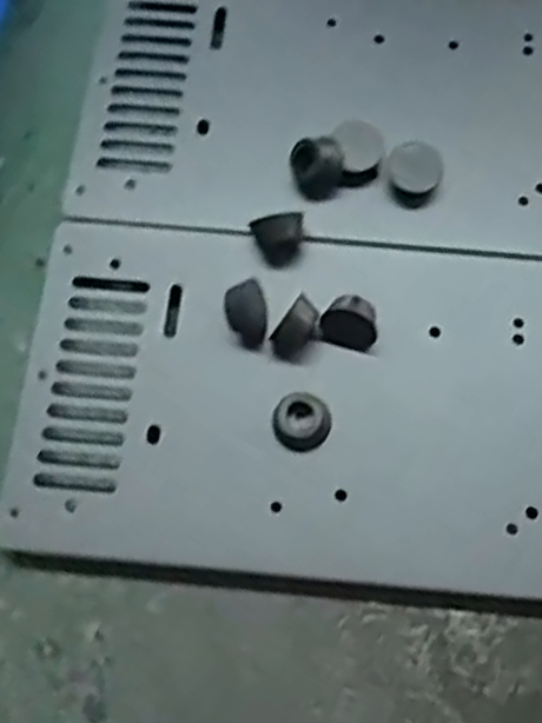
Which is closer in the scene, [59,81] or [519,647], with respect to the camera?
[519,647]

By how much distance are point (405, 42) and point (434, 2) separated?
0.033 meters

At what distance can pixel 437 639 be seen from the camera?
1.211ft

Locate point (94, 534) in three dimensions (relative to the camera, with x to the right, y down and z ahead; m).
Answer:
(-0.072, 0.071, 0.380)

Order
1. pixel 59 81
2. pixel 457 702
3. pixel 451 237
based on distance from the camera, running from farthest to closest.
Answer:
pixel 59 81
pixel 451 237
pixel 457 702

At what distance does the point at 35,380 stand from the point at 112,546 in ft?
0.268

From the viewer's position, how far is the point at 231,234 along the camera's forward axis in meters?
0.409

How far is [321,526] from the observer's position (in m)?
0.372

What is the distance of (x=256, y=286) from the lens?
1.279 feet

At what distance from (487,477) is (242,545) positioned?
10.7 centimetres

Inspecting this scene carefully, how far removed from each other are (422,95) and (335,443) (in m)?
0.172

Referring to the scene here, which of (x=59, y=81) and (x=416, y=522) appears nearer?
(x=416, y=522)

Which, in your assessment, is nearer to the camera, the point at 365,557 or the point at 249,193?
the point at 365,557

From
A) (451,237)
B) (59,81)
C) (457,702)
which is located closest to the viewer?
(457,702)

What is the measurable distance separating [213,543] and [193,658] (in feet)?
0.159

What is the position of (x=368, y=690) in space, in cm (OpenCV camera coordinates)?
(4.0, 13.5, 36.9)

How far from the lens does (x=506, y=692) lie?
36.0cm

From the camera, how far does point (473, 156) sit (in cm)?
40.8

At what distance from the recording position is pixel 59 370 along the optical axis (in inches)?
15.80

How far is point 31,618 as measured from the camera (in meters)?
0.388

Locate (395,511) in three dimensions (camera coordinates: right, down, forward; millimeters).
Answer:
(52, 63, 373)

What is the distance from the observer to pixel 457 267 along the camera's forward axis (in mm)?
400
